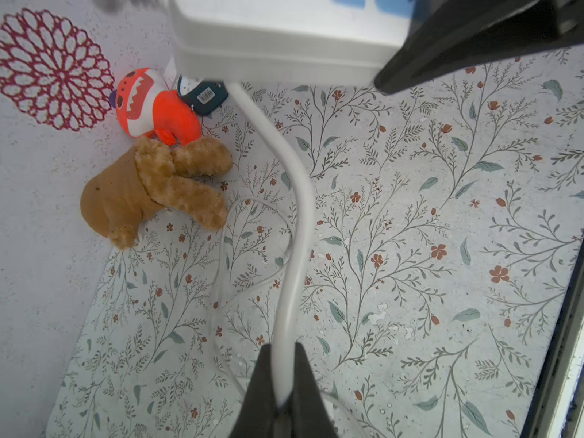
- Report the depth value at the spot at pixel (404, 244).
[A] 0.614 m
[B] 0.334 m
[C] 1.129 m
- [B] 0.334 m
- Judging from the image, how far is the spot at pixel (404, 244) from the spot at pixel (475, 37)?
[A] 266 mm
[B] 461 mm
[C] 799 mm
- [A] 266 mm
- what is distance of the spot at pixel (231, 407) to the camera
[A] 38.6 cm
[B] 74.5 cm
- [A] 38.6 cm
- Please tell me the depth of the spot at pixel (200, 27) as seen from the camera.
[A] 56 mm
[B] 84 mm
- [B] 84 mm
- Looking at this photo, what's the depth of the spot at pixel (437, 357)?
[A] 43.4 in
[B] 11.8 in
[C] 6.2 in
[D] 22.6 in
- [B] 11.8 in
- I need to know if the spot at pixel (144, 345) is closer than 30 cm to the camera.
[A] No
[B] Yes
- [A] No
